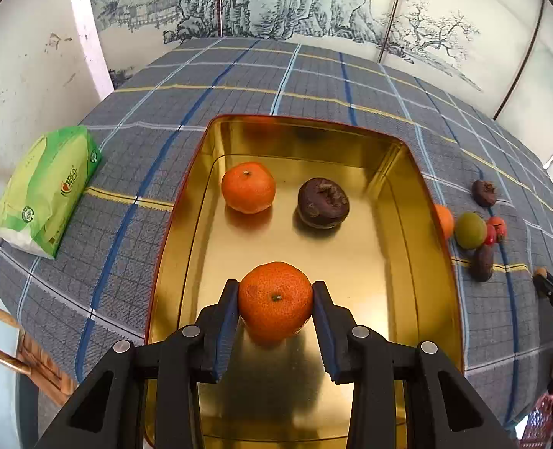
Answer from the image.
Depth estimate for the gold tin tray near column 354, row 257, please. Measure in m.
It's roughly 0.18 m from the lens.

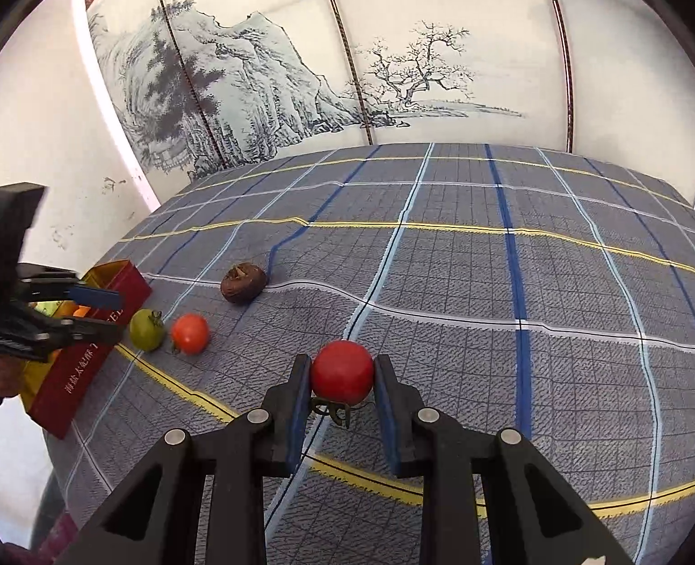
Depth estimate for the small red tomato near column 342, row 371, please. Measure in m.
It's roughly 0.10 m from the lens.

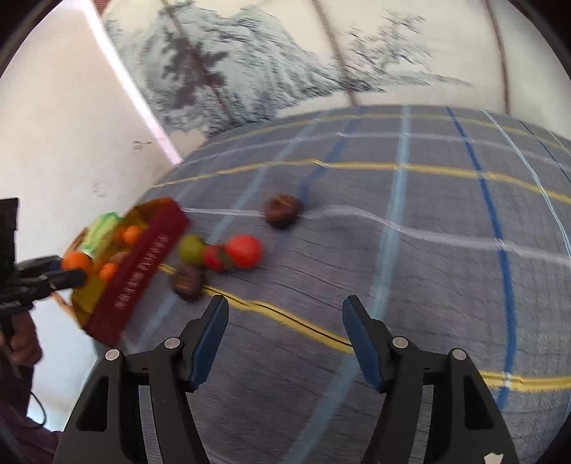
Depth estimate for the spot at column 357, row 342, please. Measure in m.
It's roughly 0.08 m from the lens.

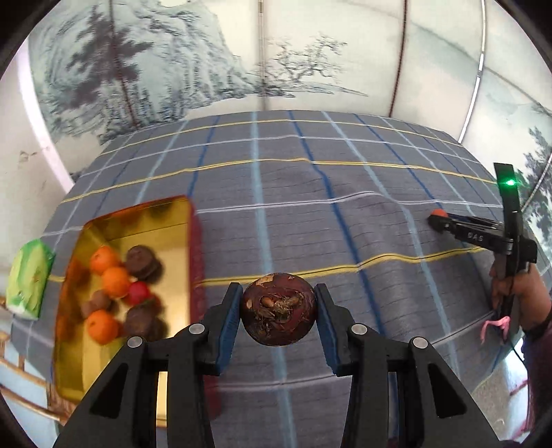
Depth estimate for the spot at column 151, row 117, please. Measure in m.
It's roughly 0.59 m from the lens.

